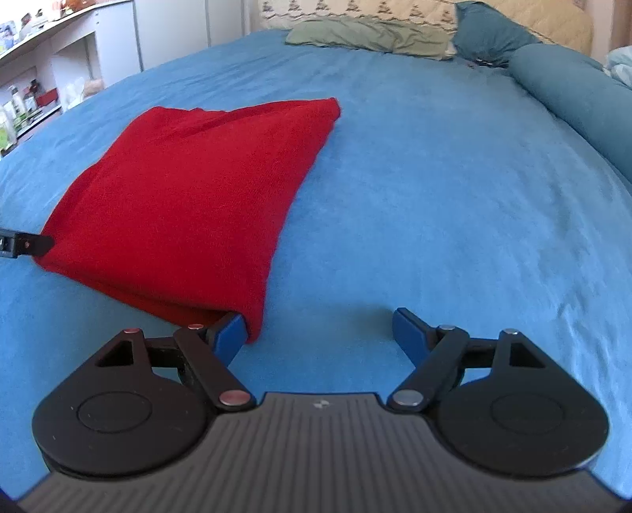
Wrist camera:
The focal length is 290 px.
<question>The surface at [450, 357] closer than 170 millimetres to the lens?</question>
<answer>yes</answer>
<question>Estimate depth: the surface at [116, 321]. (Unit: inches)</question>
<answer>about 5.2 inches</answer>
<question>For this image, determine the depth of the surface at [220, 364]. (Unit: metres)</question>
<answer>about 0.070 metres</answer>
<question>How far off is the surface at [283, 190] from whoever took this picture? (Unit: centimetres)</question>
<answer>about 17.3 centimetres</answer>
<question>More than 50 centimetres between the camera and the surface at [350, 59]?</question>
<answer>yes</answer>
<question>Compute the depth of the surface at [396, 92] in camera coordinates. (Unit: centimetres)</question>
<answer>about 45.2 centimetres</answer>
